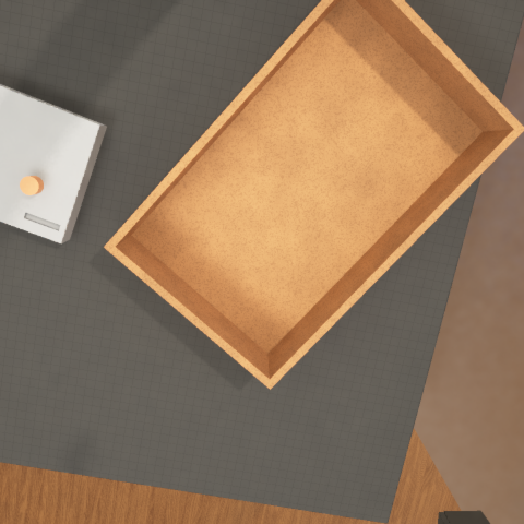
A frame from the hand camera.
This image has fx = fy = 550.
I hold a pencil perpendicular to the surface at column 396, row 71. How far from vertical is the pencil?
around 0°
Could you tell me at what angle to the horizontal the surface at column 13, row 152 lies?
around 0°
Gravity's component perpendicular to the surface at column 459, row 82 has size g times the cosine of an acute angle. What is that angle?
around 90°
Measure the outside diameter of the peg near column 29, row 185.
around 1.6 cm
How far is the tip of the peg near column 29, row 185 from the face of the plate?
around 1.1 cm
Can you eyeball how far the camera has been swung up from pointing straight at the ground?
around 11°
